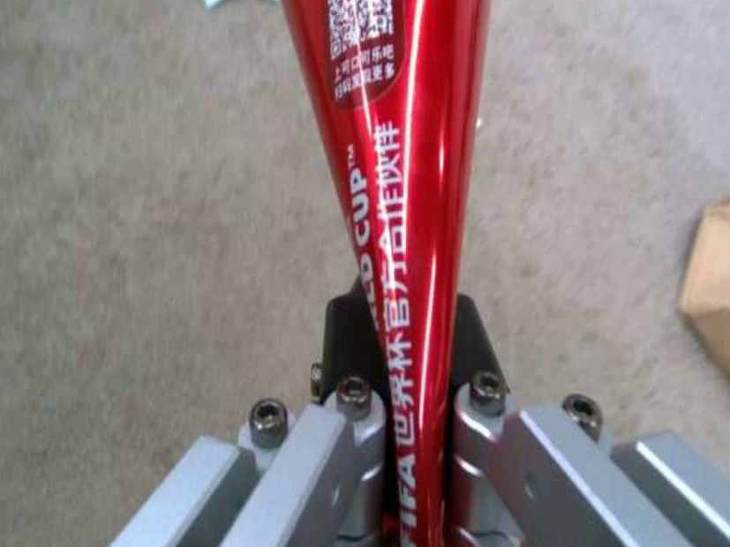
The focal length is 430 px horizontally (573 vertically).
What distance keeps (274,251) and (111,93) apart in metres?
0.16

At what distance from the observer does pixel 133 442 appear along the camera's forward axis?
229 millimetres

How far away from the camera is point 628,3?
0.54 m

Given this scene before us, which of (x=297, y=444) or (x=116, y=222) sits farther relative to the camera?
(x=116, y=222)

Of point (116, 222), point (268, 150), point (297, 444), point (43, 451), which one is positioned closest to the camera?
point (297, 444)

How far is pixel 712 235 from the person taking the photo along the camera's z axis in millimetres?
374

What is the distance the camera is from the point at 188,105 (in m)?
0.33

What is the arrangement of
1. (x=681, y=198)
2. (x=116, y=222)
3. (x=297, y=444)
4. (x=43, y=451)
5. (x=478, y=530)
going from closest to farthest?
(x=297, y=444)
(x=478, y=530)
(x=43, y=451)
(x=116, y=222)
(x=681, y=198)

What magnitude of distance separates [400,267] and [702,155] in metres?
0.50

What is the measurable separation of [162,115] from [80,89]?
6.0 cm

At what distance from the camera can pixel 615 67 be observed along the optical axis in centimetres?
48.2

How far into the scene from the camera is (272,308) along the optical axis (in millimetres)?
279

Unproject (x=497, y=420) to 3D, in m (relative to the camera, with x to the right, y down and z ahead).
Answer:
(0.028, 0.024, 0.092)

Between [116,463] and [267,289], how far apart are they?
113 millimetres

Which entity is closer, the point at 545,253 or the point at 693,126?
the point at 545,253

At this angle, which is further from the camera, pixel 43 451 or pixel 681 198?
pixel 681 198

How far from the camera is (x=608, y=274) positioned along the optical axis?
355mm

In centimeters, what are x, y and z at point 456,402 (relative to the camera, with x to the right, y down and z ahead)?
(2.1, 2.2, 9.6)

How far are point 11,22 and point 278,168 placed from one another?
0.727 ft

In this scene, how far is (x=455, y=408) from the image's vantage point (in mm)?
95

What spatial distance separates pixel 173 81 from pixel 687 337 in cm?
43.5

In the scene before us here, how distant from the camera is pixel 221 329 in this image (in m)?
0.27

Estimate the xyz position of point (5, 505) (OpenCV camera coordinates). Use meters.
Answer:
(-0.179, 0.087, 0.205)
